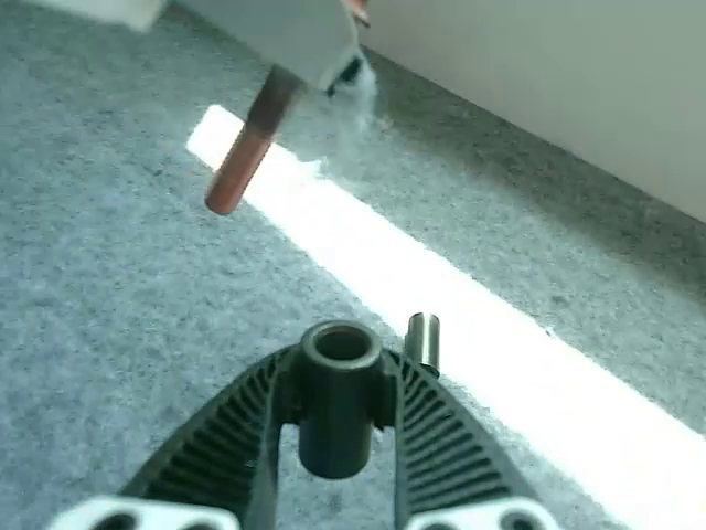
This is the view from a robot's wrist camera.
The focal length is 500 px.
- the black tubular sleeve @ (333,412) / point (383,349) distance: 0.02 metres.
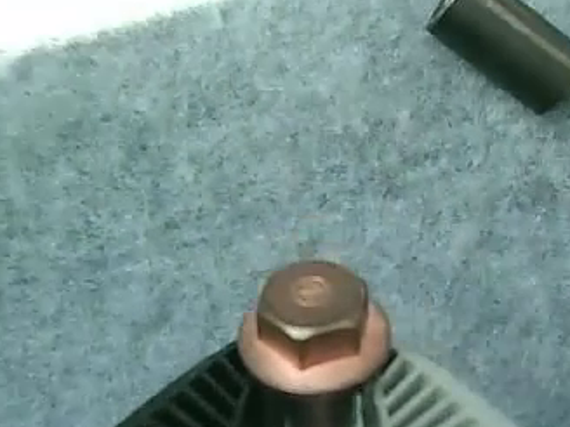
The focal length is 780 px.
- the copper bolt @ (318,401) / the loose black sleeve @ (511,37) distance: 0.10 metres.
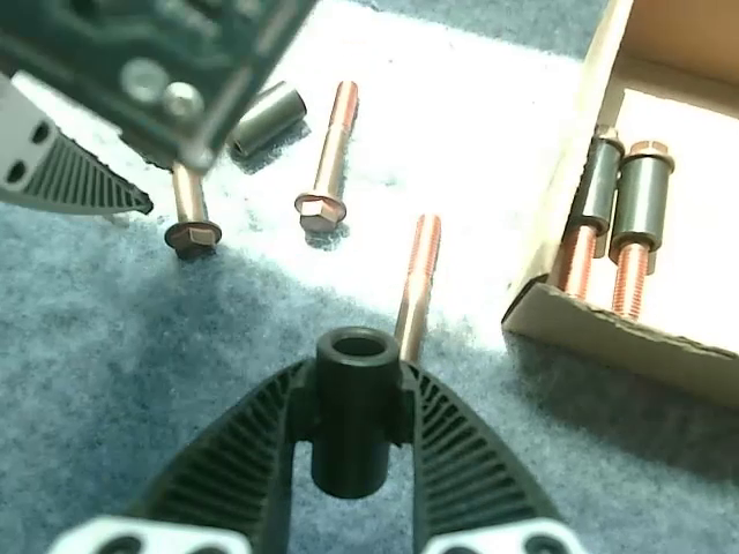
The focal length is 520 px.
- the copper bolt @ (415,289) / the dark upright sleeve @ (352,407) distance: 0.08 metres.
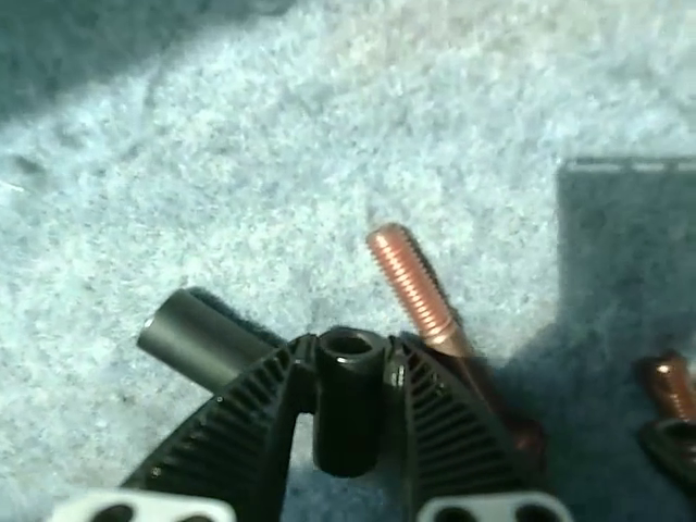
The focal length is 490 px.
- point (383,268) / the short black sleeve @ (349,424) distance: 0.04 metres.
